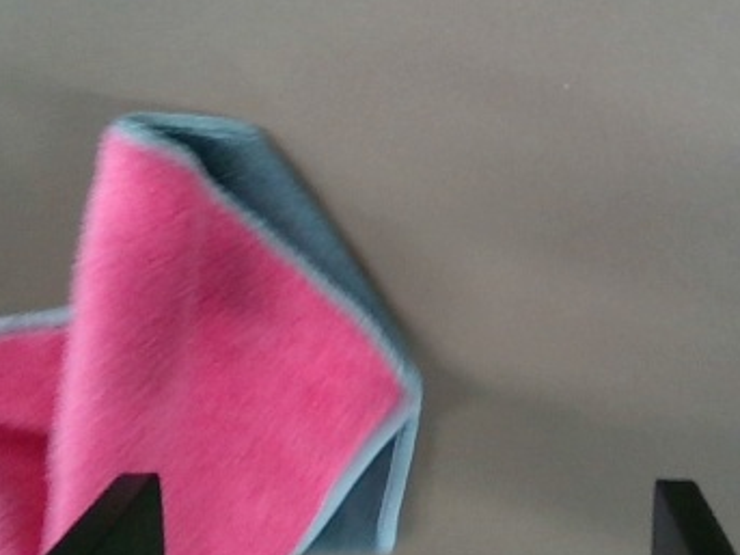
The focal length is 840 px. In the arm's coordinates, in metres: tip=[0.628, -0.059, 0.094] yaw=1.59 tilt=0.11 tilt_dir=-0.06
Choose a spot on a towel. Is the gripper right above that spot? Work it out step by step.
Towel: at (223, 355)
Where the gripper would land: (435, 316)
Error right in the image ≈ -0.062 m
Error up in the image ≈ -0.008 m
Image right, in the arm's axes = (cos(yaw), sin(yaw)) = (cos(1.59), sin(1.59)) = (-0.019, 1.000)
Image up, in the arm's axes = (-sin(yaw), cos(yaw)) = (-1.000, -0.019)
Move = error right × image right + error up × image up = -0.062 × (-0.019, 1.000) + (-0.008) × (-1.000, -0.019) = (0.009, -0.062) m
New position = tip + move = (0.628, -0.059) + (0.009, -0.062) = (0.637, -0.121) m
Length of the move = √(0.009² + (-0.062)²) = 0.063 m
Lined up (within 0.02 m)? 0.063 ≥ 0.02, so no
